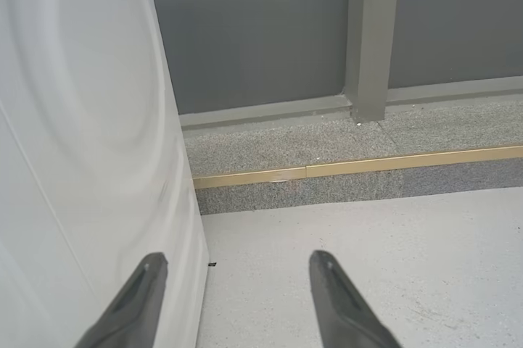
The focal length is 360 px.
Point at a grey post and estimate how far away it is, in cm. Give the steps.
Pixel: (367, 31)
Edge pixels: (347, 35), (392, 37)
Size in pixels = sqrt((392 - 347)**2 + (37 - 35)**2) = 45 px
Real size ~ 10.8 cm
Depth = focal length * real size / size in pixels = 360 * 10.8 / 45 = 86.4 cm
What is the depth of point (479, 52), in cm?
94.6
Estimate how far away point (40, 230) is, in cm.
23.1
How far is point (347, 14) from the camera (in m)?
0.901
